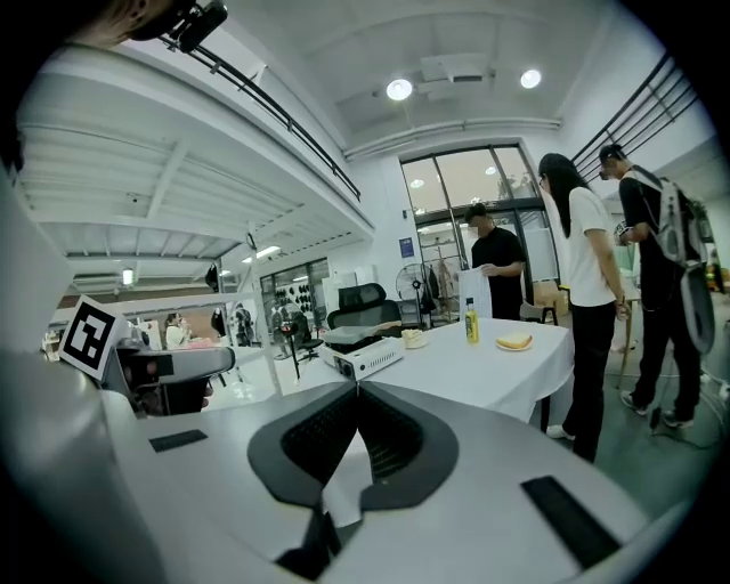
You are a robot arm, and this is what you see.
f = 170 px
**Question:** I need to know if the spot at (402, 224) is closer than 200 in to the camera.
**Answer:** yes

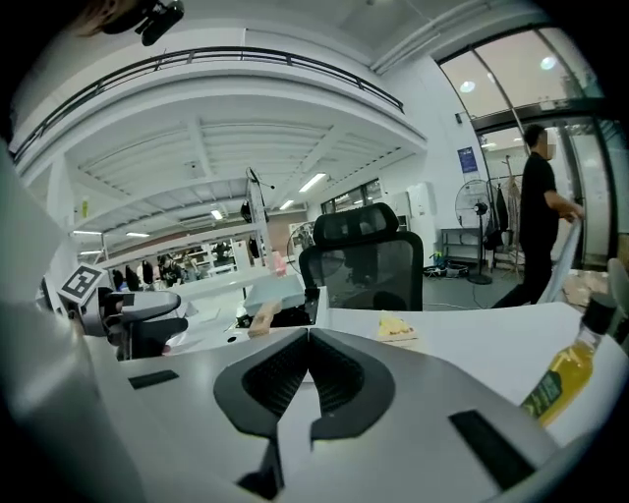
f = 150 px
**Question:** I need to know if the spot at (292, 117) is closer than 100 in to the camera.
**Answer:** yes

